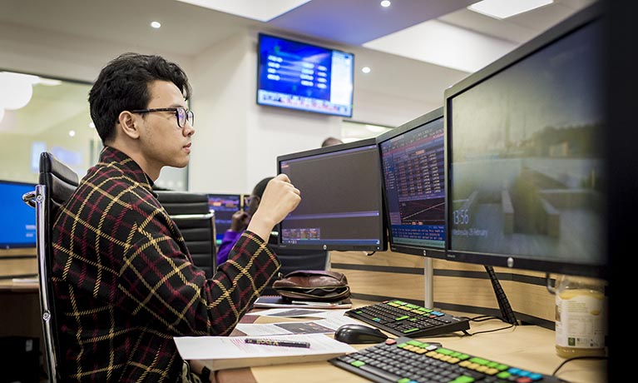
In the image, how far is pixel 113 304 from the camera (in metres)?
1.17

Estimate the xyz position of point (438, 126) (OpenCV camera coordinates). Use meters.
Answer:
(0.27, -0.15, 1.30)

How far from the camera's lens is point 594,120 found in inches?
12.0

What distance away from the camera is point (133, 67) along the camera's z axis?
4.62 feet

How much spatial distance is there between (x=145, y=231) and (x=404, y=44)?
16.6 feet

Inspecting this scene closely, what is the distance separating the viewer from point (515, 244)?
914mm

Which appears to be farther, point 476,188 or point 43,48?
point 43,48

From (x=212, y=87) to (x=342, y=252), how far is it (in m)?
3.76

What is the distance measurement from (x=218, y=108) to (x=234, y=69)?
0.43m

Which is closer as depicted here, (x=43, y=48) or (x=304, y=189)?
(x=304, y=189)

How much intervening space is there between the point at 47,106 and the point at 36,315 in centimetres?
258

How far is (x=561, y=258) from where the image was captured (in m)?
0.79

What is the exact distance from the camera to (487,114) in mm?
1027

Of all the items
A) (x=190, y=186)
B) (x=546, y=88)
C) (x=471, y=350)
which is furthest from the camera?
(x=190, y=186)

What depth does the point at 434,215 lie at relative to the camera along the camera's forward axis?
1.37 m

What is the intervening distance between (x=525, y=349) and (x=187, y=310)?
2.08 ft

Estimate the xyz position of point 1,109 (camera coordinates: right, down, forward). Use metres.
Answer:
(-2.75, -0.71, 4.96)

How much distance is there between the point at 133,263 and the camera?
111cm

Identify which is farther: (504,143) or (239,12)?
(239,12)

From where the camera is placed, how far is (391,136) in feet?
5.20

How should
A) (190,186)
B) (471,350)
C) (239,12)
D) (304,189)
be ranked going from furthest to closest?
(190,186)
(239,12)
(304,189)
(471,350)

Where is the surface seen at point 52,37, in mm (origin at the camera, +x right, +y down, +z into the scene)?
(-2345, -1360, 5047)

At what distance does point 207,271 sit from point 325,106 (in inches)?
117
